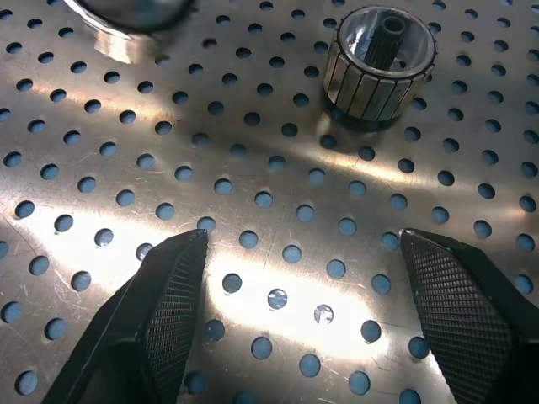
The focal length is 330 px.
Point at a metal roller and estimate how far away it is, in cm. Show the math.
Pixel: (382, 52)
Edge pixels: (333, 35), (418, 88)
Size in the image = √((418 - 333)² + (88 - 35)²) = 100 px
Actual size ≈ 3.5 cm
Distance from the camera = focal length × actual size / size in the image = 330 × 3.5 / 100 = 11.6 cm
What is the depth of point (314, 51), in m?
0.149
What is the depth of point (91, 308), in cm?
10.0
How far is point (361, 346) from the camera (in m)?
0.098
